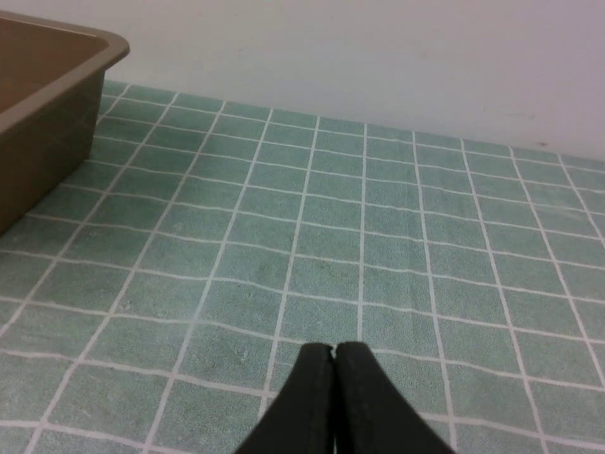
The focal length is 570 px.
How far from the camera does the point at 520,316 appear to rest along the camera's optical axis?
365 millimetres

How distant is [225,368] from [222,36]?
1.180ft

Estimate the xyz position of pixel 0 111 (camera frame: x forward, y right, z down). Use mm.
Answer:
(479, -248, -94)

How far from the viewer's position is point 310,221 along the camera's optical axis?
1.403ft

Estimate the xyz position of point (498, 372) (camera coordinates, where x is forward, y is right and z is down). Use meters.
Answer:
(0.322, 0.112, 0.083)

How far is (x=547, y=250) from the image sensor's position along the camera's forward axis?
432 millimetres

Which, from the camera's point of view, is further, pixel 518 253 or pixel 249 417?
pixel 518 253

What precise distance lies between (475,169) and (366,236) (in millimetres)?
167

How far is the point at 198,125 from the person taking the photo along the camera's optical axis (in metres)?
0.535

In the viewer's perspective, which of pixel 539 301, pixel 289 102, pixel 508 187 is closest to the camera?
pixel 539 301

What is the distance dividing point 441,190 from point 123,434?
32.4 cm

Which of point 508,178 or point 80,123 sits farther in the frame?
point 508,178

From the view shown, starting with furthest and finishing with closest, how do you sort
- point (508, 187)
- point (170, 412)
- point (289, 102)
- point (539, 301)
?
point (289, 102), point (508, 187), point (539, 301), point (170, 412)

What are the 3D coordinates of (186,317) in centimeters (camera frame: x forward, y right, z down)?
(33.3, -6.7, 5.3)

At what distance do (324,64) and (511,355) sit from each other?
0.339m

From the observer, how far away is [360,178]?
1.594 feet

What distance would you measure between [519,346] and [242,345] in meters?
0.166

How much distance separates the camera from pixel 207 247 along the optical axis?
389 mm

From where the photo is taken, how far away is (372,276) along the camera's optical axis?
0.381 meters

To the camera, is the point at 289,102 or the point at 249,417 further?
the point at 289,102

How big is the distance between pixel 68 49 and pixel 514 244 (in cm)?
36.5

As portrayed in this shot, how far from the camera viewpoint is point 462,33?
0.526m

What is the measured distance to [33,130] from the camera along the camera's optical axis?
0.349 meters
